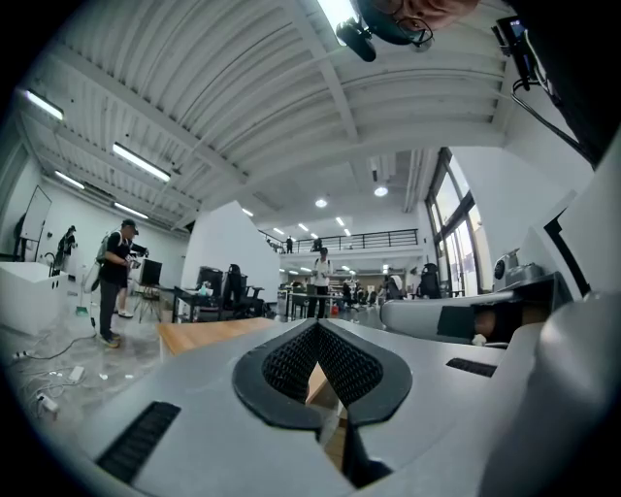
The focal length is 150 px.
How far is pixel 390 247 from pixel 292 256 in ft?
15.16

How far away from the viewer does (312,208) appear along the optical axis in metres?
7.37

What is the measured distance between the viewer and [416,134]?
3.890 feet

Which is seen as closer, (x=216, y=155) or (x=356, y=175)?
(x=216, y=155)

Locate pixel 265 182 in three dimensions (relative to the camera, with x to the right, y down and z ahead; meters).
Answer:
(-0.786, -1.046, 2.184)

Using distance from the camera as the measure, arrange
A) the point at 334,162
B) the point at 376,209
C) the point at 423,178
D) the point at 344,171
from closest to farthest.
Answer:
the point at 334,162
the point at 423,178
the point at 344,171
the point at 376,209

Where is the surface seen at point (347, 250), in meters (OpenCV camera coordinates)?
(1.611, 0.199, 6.886)

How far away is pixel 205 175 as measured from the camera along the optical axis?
7.391ft

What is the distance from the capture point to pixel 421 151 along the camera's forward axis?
11.296 feet

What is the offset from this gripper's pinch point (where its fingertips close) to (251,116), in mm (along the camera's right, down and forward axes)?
(-755, -1613, 1223)

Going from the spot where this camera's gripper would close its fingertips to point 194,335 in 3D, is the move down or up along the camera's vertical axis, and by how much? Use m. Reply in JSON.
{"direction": "down", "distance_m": 0.472}

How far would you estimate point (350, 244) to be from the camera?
697.3 cm

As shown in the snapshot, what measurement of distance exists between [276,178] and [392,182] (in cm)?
540.7

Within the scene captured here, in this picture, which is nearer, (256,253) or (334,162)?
(334,162)

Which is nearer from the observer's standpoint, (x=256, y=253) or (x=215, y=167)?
(x=215, y=167)

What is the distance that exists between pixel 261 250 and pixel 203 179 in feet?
11.44

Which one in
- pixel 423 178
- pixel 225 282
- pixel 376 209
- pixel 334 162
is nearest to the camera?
pixel 334 162

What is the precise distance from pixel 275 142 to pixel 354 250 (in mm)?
5832

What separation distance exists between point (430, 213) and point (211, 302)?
7.26m

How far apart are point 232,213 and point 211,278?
2.13m

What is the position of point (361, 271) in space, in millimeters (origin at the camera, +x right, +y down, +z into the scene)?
(2345, 1220, 7016)

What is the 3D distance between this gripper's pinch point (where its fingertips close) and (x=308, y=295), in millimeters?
2001

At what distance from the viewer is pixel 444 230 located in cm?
367.0

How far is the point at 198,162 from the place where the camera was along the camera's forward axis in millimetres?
1930

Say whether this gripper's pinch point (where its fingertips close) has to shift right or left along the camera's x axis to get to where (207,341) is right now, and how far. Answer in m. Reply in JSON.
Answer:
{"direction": "left", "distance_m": 0.600}

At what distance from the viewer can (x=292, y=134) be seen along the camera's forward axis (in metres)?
1.61

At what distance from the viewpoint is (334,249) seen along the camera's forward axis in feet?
23.52
